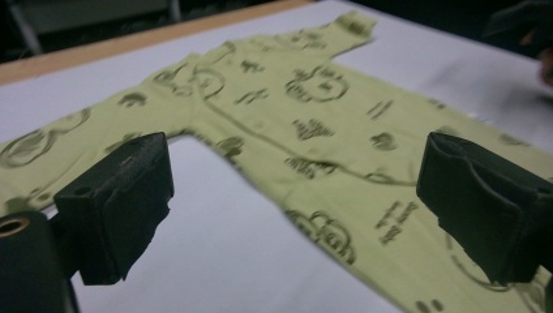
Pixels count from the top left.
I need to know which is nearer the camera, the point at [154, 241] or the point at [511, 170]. the point at [511, 170]
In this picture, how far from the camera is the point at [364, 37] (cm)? about 48.2 centimeters
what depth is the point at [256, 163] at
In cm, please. about 24.3 centimeters
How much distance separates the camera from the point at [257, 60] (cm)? about 38.5 centimeters
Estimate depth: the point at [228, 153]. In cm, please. about 25.0 centimeters
